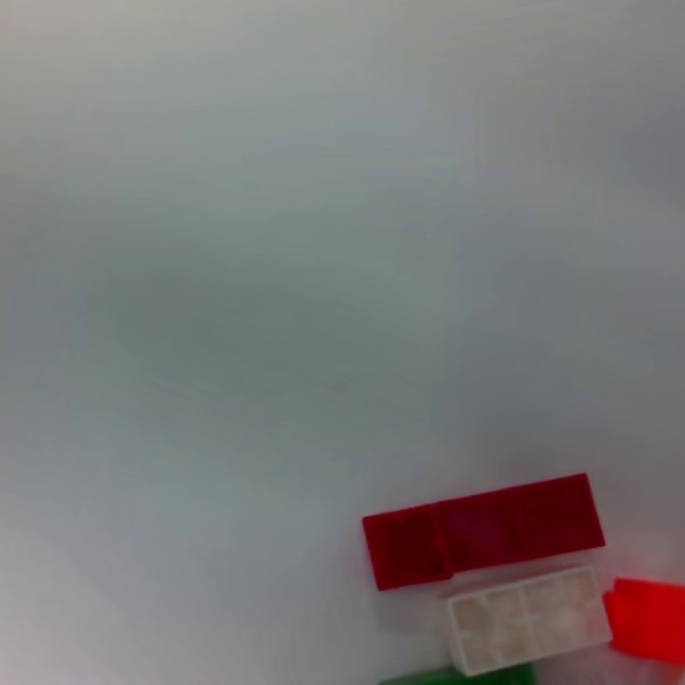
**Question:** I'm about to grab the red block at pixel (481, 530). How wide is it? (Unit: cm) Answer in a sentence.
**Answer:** Edge to edge, the red block at pixel (481, 530) spans 1.6 cm.

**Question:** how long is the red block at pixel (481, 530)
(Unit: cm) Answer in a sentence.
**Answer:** At its longest, the red block at pixel (481, 530) measures roughly 5.0 cm.

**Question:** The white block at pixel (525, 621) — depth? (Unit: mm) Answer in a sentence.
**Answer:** From the lens, the white block at pixel (525, 621) is about 183 mm away.

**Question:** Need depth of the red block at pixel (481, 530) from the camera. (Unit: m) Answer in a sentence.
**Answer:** Relative to the camera, the red block at pixel (481, 530) sits at a depth of 0.188 m.

